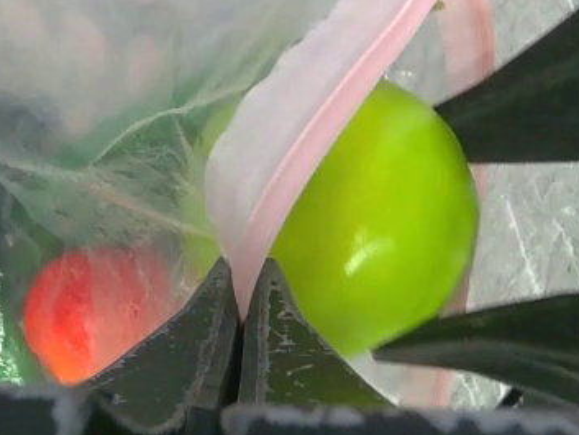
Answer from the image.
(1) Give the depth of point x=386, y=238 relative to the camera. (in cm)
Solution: 16.2
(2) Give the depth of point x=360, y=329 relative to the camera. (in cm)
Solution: 17.0
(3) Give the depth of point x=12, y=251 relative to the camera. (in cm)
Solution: 31.0
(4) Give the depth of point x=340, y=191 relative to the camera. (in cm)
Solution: 16.0
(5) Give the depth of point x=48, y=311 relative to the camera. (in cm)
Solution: 26.3
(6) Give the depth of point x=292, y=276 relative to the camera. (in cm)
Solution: 16.0
